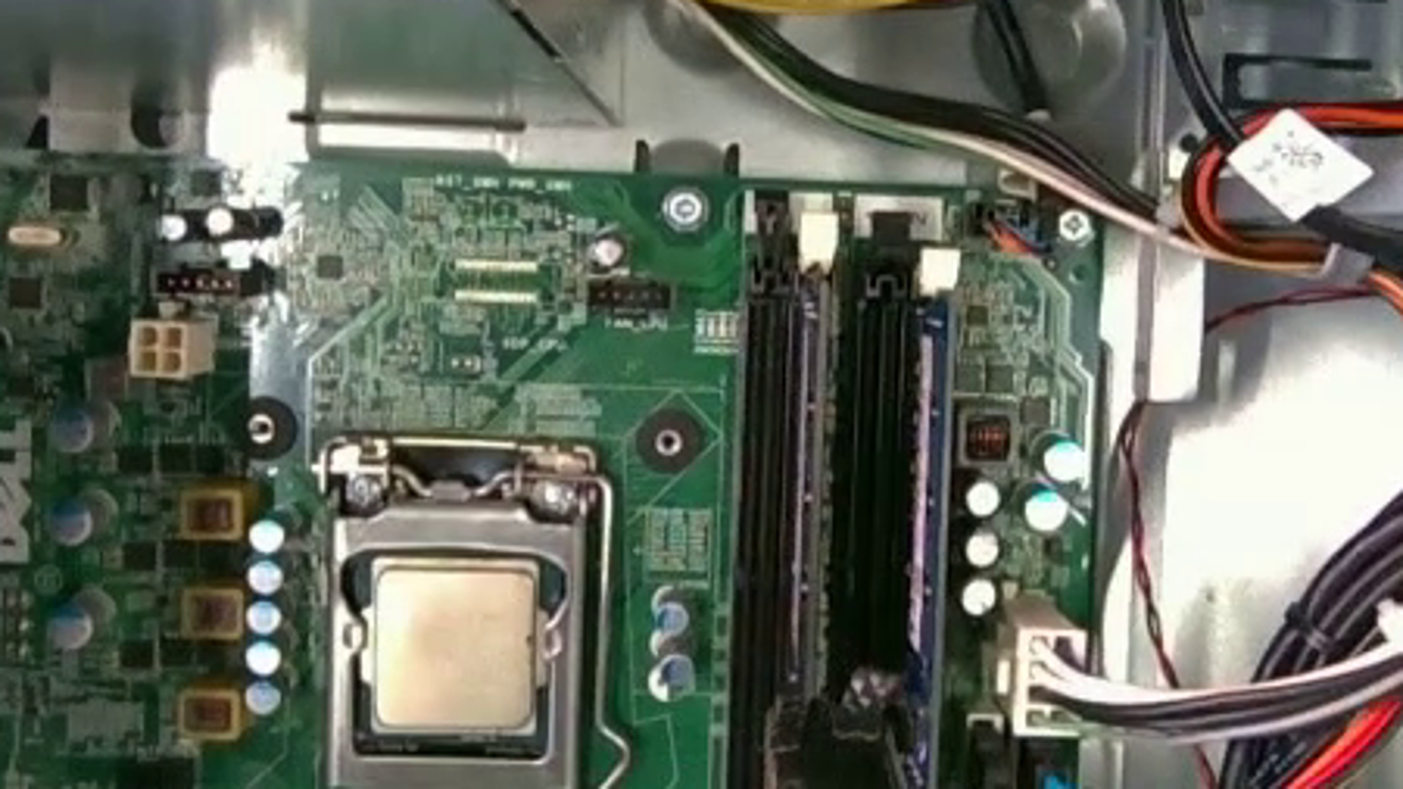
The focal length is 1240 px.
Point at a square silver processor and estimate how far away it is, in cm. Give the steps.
Pixel: (456, 625)
Edges: (452, 559), (452, 731)
Apparent size = 731 - 559 = 172 px
Physical size ≈ 3.2 cm
Depth = focal length × physical size / apparent size = 1240 × 3.2 / 172 = 23.1 cm
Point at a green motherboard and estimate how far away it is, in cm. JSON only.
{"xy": [207, 712], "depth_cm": 22.3}
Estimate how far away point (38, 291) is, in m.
0.226
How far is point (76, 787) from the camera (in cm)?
22.9
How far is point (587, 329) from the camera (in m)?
0.229
